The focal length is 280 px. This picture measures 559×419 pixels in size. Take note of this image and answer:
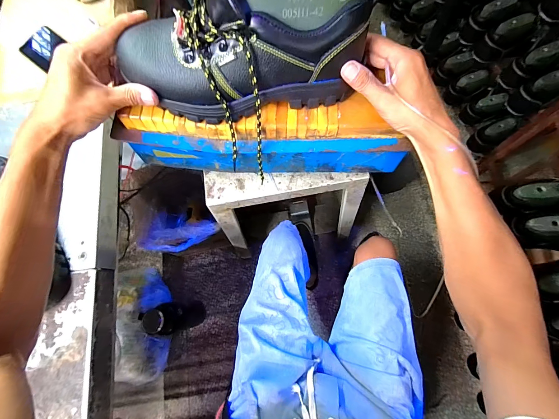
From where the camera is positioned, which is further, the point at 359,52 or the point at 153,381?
the point at 153,381

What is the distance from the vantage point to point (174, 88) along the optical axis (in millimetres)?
311

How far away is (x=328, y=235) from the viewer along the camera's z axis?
1.121 metres

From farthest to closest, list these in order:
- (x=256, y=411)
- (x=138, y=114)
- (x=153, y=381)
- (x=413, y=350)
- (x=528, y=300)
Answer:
(x=153, y=381) > (x=413, y=350) > (x=256, y=411) > (x=138, y=114) > (x=528, y=300)

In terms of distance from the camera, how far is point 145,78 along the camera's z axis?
1.003ft

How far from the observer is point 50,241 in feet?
0.987

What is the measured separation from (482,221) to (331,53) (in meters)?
0.240

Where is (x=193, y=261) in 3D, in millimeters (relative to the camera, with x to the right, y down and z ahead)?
(-356, 215, 1152)

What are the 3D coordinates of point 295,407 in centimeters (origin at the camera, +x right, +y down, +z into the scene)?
(2.7, 33.4, 46.7)

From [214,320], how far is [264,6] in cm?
105.8

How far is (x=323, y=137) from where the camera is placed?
373 mm

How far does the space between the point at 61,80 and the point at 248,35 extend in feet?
0.650

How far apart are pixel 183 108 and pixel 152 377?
0.988 m

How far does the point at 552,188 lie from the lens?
643mm

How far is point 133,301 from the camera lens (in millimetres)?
940

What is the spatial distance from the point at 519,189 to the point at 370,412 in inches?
24.12

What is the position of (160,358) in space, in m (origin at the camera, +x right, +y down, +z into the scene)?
(-0.413, 0.516, 0.957)

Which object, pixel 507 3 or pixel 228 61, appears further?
pixel 507 3

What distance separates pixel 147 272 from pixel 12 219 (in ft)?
2.899

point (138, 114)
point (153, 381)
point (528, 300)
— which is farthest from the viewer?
point (153, 381)

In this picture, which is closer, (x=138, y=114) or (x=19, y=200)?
(x=19, y=200)

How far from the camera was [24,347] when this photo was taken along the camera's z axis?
0.921 feet

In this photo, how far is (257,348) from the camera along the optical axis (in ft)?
1.635
